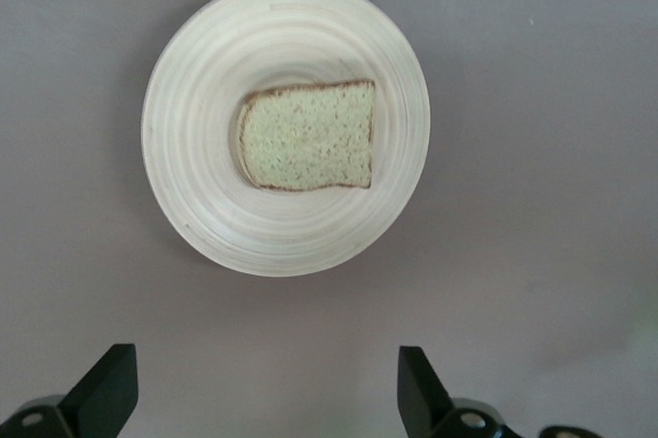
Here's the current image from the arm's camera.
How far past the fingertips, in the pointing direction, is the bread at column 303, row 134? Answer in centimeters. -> Approximately 30.9 cm.
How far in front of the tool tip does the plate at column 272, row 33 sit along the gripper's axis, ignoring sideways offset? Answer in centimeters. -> Something like 28.3 cm.
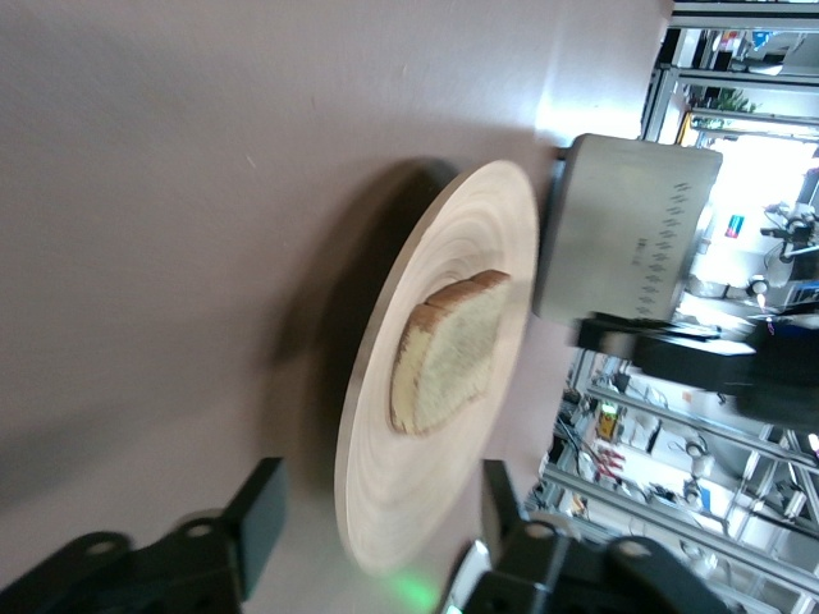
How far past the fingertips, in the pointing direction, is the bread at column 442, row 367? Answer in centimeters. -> Approximately 13.6 cm.
